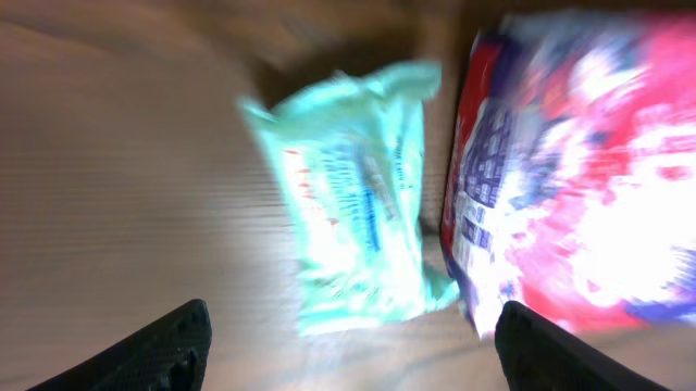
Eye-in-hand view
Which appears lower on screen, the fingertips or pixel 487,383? pixel 487,383
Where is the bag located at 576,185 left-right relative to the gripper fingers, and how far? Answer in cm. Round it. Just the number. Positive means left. -8
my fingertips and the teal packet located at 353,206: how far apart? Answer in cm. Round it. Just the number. 6
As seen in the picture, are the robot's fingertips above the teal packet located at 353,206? no
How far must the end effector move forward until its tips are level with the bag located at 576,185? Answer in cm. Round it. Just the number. 4
